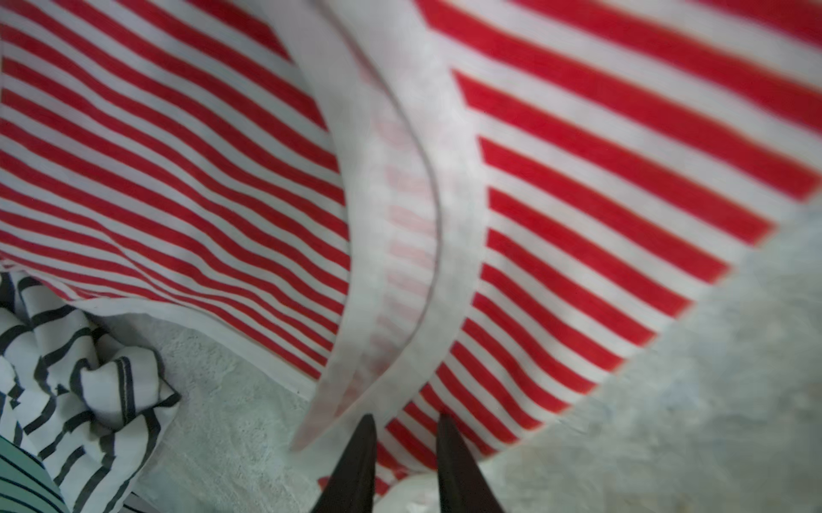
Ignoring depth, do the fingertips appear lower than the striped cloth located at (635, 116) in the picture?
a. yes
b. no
a
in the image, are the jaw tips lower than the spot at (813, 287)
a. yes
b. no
a
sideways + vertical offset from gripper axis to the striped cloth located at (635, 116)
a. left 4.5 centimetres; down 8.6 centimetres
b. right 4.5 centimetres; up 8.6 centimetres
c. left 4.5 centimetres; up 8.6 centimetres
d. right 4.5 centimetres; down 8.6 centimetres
b
